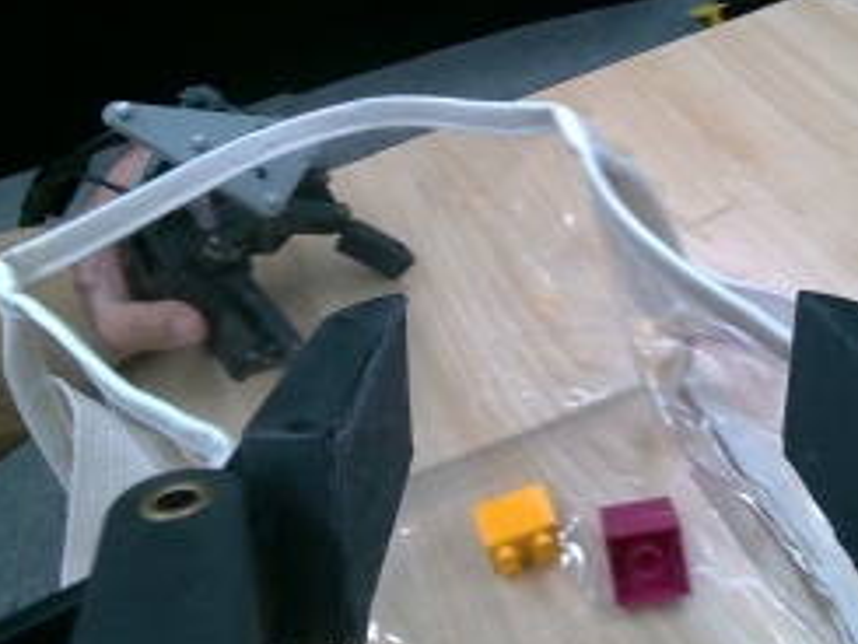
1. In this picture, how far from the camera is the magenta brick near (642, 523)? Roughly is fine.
12 in
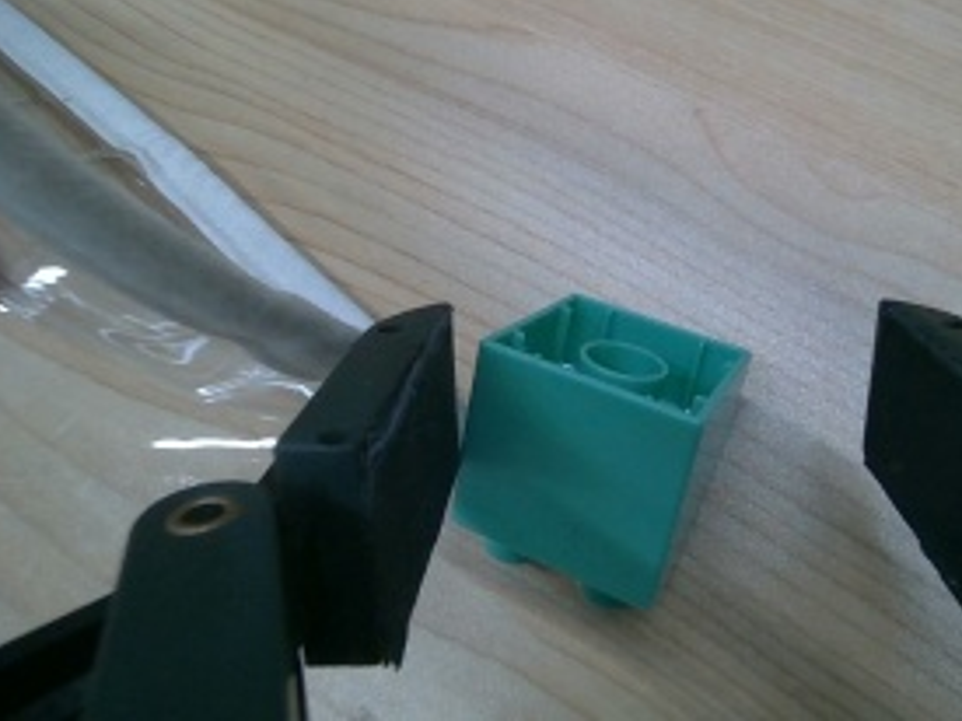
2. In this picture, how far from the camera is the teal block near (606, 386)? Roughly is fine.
3 in
